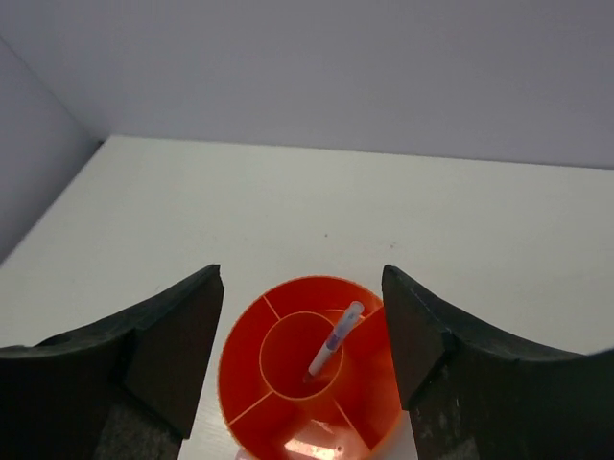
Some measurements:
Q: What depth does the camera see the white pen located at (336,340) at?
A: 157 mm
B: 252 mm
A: B
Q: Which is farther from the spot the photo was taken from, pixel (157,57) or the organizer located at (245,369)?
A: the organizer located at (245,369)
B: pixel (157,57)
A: B
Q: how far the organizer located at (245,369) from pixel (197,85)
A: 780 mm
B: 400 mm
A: B
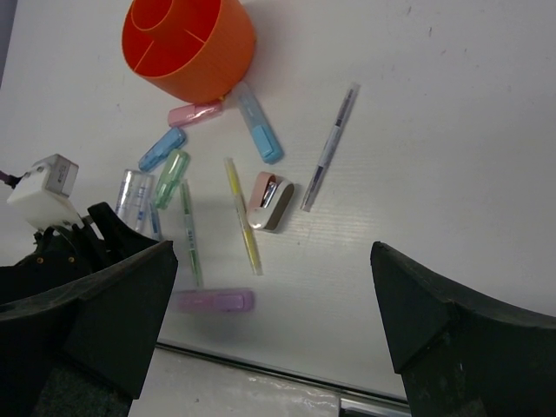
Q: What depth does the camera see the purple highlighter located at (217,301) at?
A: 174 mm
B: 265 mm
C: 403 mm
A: C
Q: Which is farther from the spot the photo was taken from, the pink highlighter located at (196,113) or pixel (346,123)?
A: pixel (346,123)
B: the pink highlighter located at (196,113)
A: B
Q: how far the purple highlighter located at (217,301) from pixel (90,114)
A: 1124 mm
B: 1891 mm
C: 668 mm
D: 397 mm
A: D
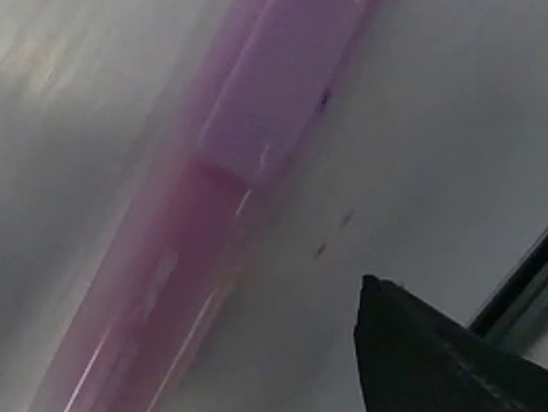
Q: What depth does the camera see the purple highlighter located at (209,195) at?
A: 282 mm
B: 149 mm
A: B
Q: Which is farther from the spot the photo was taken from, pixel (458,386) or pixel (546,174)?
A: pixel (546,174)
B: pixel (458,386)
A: A
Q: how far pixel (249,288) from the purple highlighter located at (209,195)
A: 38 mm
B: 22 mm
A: B
